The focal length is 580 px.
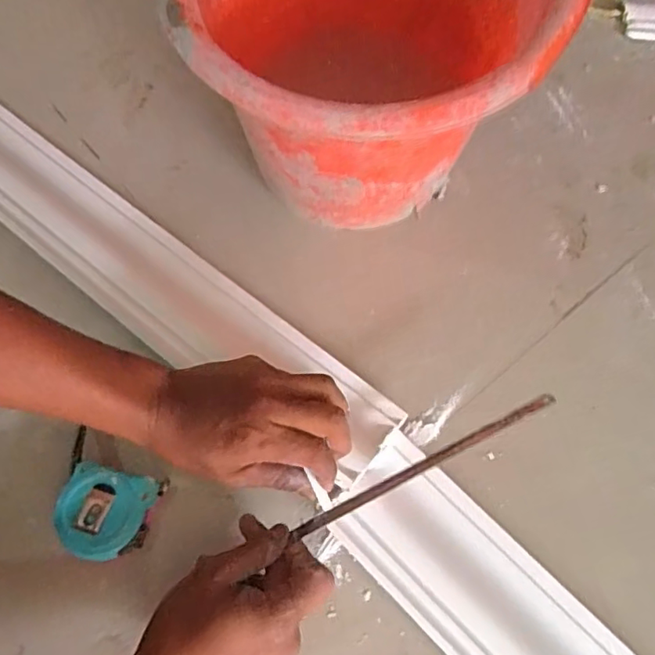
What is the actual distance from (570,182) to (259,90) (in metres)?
0.356

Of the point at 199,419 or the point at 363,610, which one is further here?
the point at 363,610

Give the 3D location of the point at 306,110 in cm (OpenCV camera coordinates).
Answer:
(-1.3, -12.7, 34.6)

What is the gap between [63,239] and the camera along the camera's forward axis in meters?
0.496

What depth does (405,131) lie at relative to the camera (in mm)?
350

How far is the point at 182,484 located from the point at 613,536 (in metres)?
0.336

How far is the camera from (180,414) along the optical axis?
376 mm

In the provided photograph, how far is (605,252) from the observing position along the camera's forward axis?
54.6 centimetres

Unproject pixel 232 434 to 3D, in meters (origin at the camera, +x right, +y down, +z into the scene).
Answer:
(-0.060, 0.068, 0.362)

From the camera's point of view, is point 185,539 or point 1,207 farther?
point 1,207

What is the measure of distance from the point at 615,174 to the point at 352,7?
11.71 inches

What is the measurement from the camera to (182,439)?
0.371 metres

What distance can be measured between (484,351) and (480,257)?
0.095 m

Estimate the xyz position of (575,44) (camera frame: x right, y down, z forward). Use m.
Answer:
(0.268, -0.306, 0.648)

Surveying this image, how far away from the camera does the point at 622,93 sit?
0.635 m

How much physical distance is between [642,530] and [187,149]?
0.529 metres

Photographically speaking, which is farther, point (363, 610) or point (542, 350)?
point (542, 350)

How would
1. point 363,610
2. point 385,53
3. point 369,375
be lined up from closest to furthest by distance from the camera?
point 363,610
point 369,375
point 385,53

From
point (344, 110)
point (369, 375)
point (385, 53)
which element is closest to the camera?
point (344, 110)

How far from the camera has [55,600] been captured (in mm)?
408

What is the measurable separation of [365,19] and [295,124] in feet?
0.818

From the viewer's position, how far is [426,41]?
528 mm

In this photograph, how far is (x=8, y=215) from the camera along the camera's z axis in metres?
0.509
